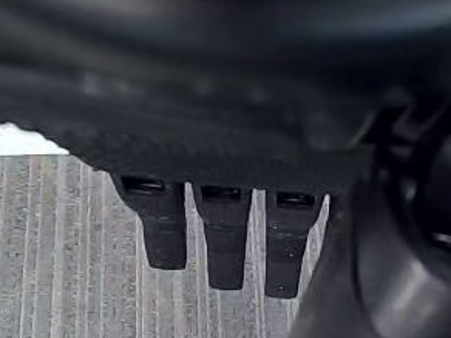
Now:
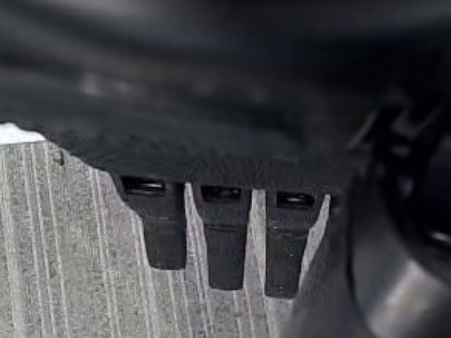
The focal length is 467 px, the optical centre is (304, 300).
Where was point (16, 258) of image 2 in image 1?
hidden
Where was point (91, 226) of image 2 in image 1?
hidden
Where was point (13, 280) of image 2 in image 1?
hidden
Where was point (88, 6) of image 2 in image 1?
on the gripper
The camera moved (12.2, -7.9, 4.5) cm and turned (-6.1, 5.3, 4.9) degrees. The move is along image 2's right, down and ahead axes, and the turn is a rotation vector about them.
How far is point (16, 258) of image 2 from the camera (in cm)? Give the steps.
Same point in image 1: hidden, so can't triangulate
Depth by eye ≈ 62.0 cm
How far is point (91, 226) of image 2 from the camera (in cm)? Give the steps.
Same point in image 1: hidden, so can't triangulate
Depth by eye ≈ 63.9 cm
